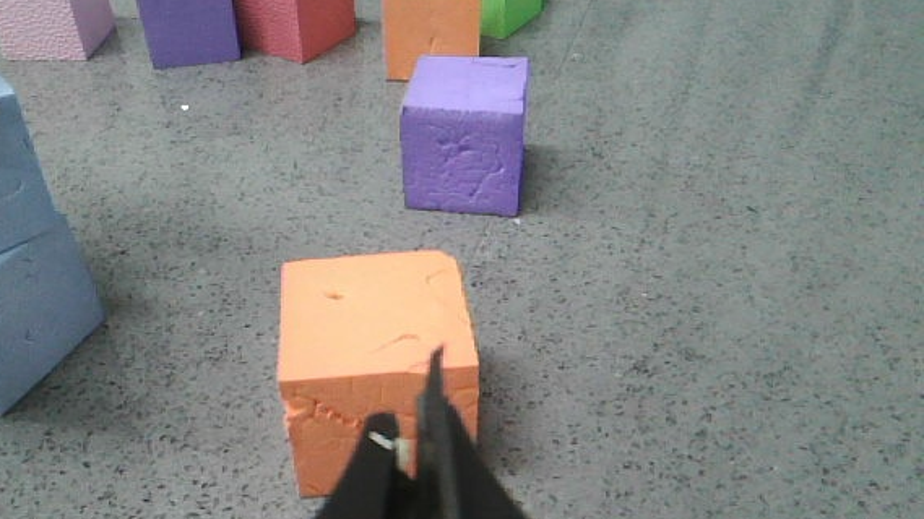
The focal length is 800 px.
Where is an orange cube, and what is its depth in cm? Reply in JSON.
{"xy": [366, 318], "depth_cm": 26.6}
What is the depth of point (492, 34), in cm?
58.1
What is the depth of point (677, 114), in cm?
48.6
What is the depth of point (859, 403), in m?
0.31
